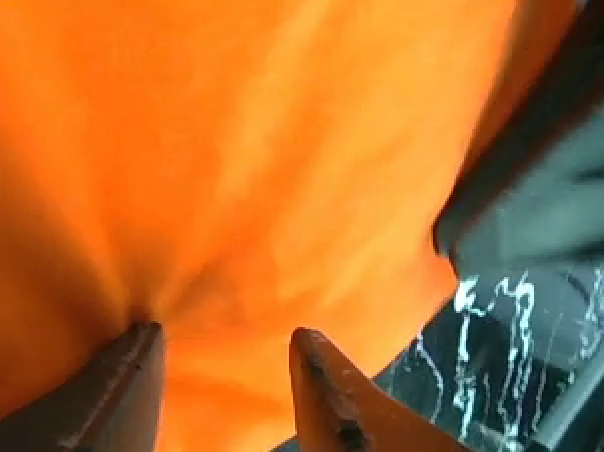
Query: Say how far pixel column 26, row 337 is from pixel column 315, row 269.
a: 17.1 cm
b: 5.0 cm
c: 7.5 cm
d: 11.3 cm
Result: c
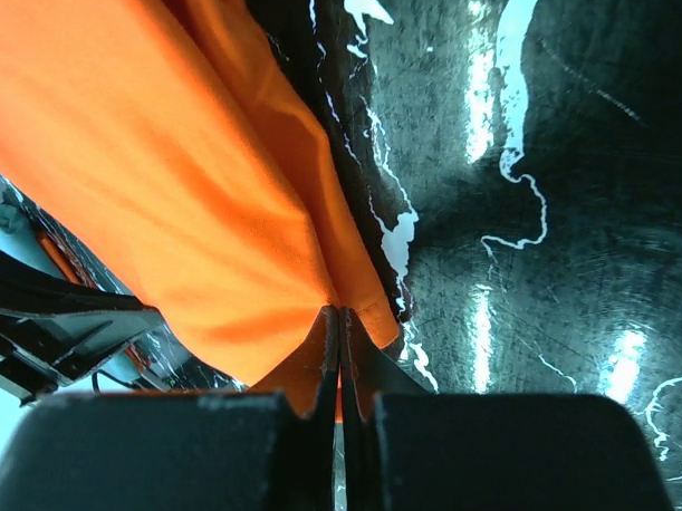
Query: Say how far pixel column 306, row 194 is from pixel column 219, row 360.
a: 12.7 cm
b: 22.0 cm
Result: a
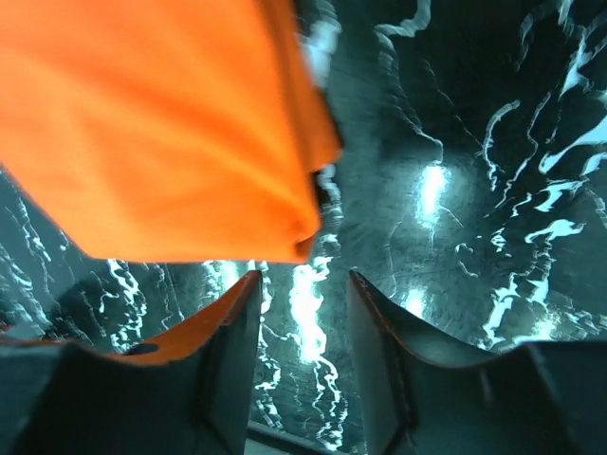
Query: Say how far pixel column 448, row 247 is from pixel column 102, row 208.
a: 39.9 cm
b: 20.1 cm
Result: b
